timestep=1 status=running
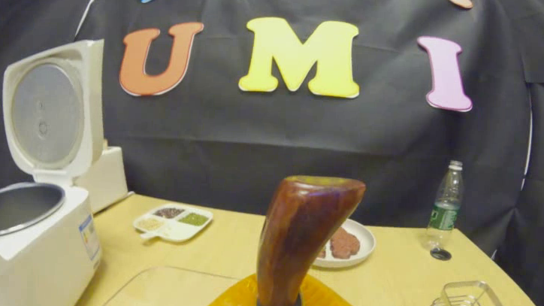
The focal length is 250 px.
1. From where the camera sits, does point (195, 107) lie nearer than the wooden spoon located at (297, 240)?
No
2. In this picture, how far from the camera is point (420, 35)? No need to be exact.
61 cm
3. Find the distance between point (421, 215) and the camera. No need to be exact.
66 cm
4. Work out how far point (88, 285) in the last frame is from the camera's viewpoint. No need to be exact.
24 cm
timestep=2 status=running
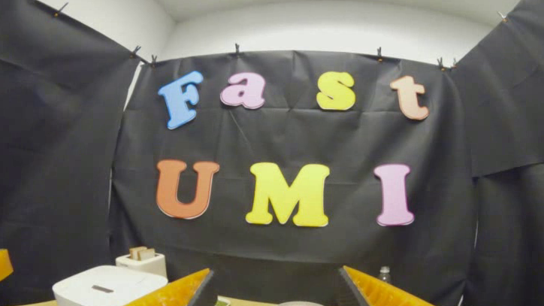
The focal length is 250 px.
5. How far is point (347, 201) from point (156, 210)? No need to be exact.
87 cm
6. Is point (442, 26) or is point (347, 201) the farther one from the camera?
Point (442, 26)
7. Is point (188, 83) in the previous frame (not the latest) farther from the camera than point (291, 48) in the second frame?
No
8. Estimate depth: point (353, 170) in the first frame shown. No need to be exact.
68 cm
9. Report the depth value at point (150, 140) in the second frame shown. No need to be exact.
112 cm
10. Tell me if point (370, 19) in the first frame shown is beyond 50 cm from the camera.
Yes
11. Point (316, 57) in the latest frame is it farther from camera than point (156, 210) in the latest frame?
Yes
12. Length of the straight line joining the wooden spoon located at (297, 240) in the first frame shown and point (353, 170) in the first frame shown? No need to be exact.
65 cm
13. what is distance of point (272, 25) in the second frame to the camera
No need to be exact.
200 cm
